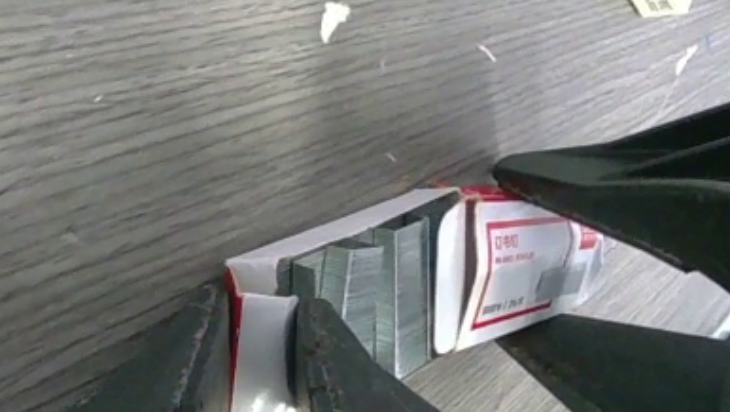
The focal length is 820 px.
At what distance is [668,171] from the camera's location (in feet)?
0.651

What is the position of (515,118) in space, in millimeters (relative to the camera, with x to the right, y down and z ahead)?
(42, -25, 238)

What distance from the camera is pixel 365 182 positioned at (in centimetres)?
18.4

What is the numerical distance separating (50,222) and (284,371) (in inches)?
1.93

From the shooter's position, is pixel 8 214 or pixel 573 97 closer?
pixel 8 214

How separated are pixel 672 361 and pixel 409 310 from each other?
0.078 metres

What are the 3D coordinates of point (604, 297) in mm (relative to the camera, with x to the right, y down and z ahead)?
(88, 34, 317)

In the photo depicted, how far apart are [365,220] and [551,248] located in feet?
0.220

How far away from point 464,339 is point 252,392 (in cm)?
7.3

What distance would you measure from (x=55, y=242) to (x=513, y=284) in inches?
4.89

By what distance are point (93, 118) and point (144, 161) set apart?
1.3cm

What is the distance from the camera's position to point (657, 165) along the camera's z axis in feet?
0.653

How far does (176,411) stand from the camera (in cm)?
8.7

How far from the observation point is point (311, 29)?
0.532ft

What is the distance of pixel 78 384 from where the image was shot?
0.128 meters

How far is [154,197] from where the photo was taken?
136mm

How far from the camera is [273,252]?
0.157 metres

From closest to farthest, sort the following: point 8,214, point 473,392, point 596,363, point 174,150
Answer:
point 8,214
point 174,150
point 596,363
point 473,392

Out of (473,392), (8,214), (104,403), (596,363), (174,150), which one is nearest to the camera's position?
(104,403)

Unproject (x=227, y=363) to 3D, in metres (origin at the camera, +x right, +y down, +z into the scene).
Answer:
(-0.023, 0.027, 0.136)

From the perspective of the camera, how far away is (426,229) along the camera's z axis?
0.594ft

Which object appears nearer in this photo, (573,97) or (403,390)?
(403,390)
